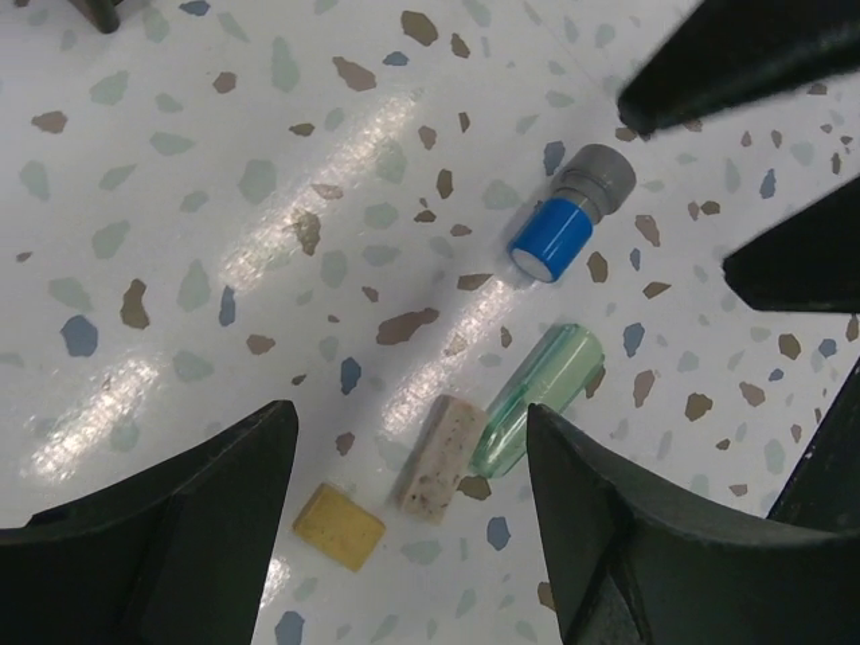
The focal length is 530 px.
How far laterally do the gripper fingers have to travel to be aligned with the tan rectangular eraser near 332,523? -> left: 3.5 cm
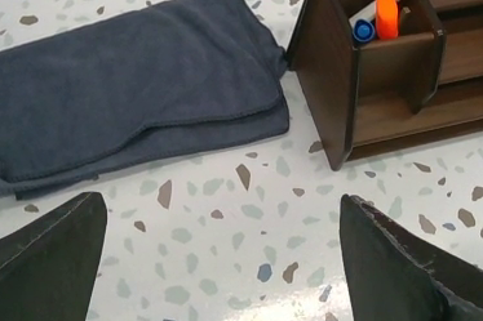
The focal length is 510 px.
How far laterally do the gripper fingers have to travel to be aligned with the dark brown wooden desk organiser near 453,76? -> right: 19.1 cm
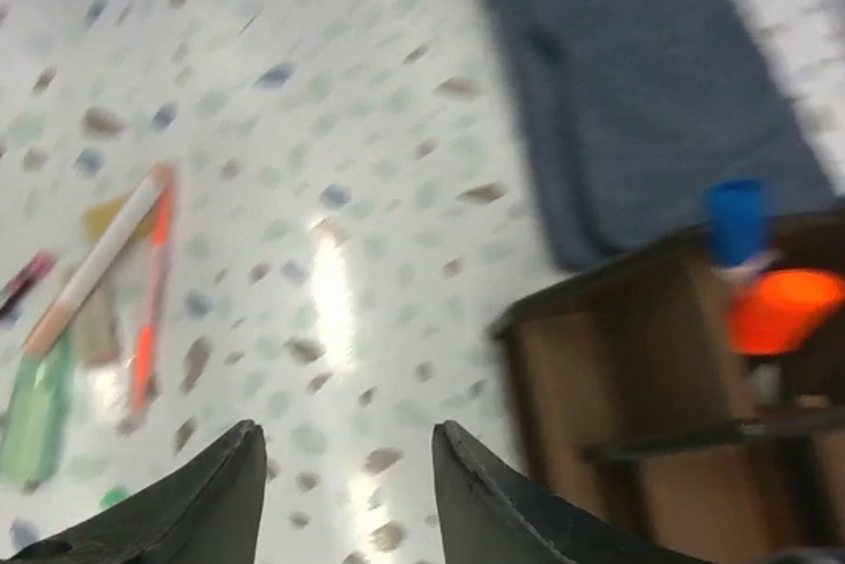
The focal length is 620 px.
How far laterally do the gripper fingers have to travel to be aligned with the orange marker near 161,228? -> left: 10.7 cm
